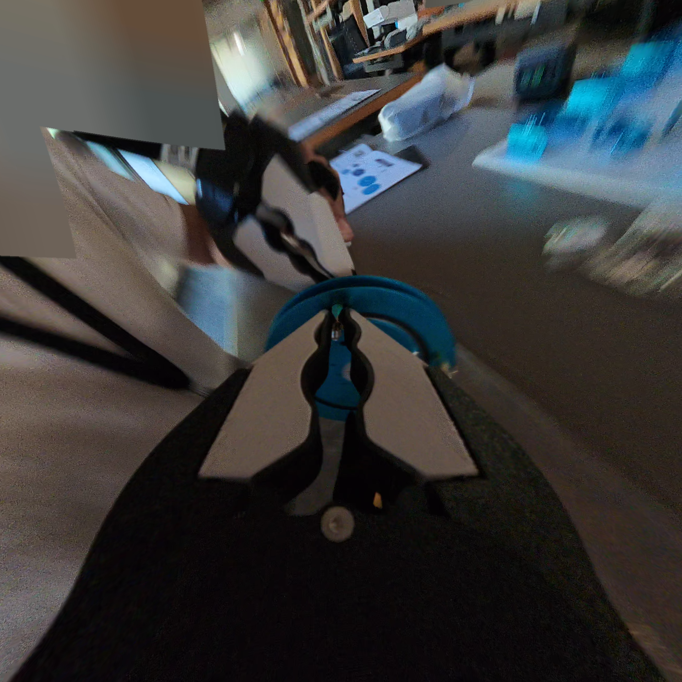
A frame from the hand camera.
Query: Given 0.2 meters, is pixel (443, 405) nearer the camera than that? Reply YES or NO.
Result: YES
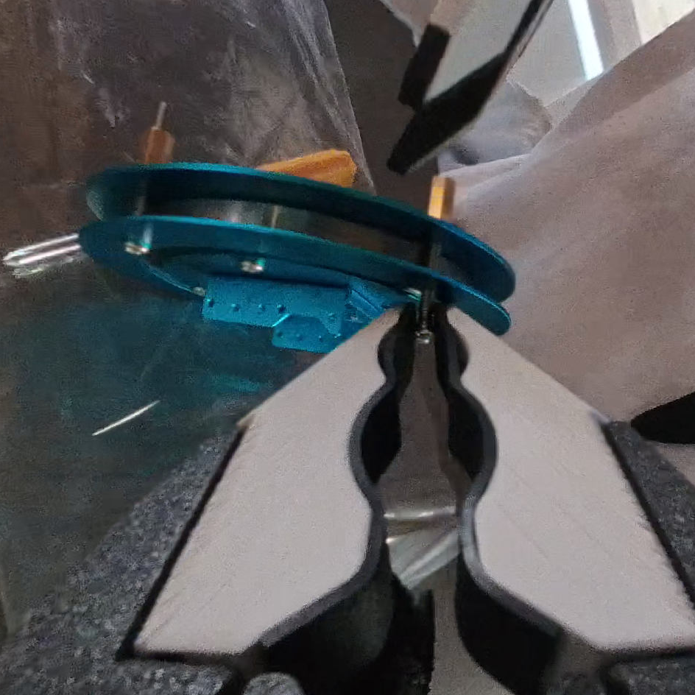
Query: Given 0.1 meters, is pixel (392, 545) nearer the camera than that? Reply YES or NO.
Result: NO
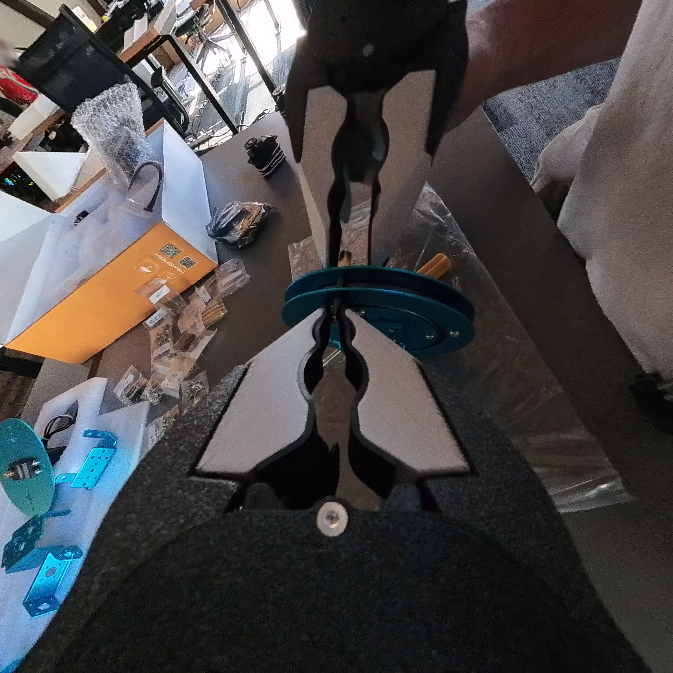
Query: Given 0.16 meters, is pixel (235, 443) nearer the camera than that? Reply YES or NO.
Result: YES
